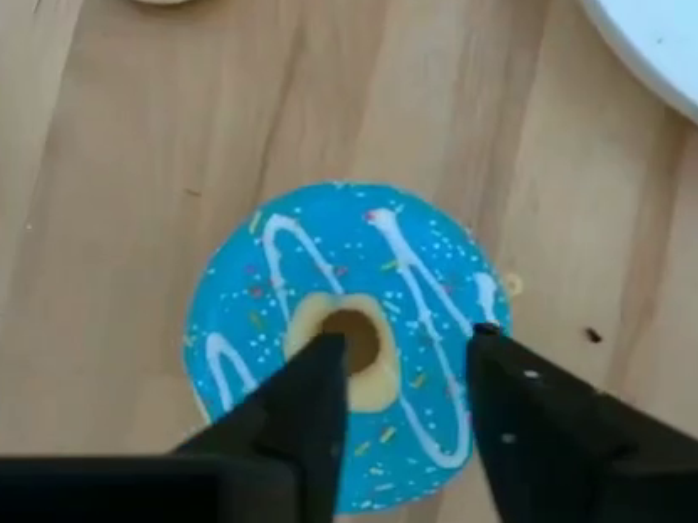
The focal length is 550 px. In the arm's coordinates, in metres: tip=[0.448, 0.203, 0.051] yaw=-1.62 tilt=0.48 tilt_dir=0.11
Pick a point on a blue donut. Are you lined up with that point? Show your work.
Blue donut: pixel (338, 239)
Where the gripper would land: (406, 339)
Offset right in the picture ≈ -0.016 m
Offset up in the picture ≈ 0.024 m
Picture right, in the arm's axes = (cos(yaw), sin(yaw)) = (cos(-1.62), sin(-1.62)) = (-0.049, -0.999)
Picture up, in the arm's axes = (-sin(yaw), cos(yaw)) = (0.999, -0.049)
Move = offset right × picture right + offset up × picture up = -0.016 × (-0.049, -0.999) + 0.024 × (0.999, -0.049) = (0.025, 0.015) m
New position = tip + move = (0.448, 0.203) + (0.025, 0.015) = (0.473, 0.218) m
Distance to move = √(0.025² + 0.015²) = 0.029 m
Lined up (within 0.02 m)? 0.029 ≥ 0.02, so no
